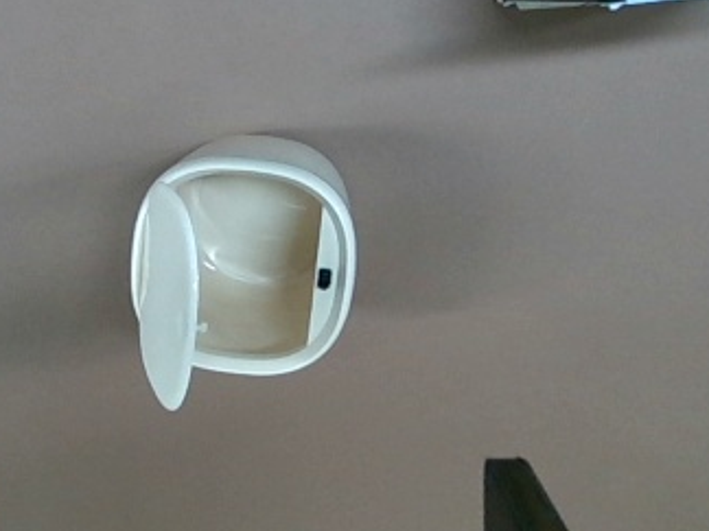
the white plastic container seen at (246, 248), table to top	14.1 centimetres
